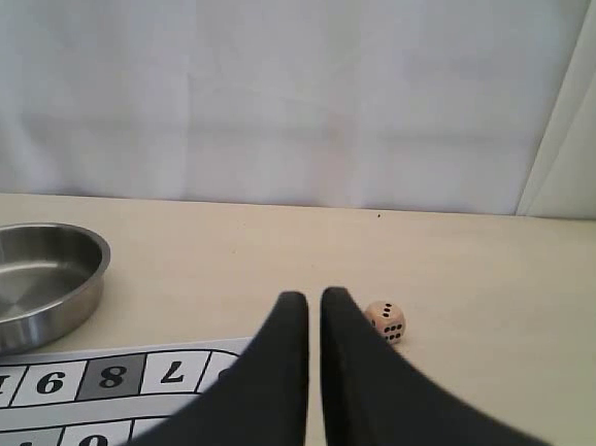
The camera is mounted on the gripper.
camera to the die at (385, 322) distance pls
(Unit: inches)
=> 17.5 inches
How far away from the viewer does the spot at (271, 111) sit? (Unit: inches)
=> 26.2 inches
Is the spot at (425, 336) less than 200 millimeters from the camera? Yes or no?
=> no
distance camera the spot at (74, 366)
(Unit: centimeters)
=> 42.0 centimeters
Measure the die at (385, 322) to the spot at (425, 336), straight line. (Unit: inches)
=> 2.1 inches
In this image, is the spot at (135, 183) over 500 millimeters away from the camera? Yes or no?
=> yes
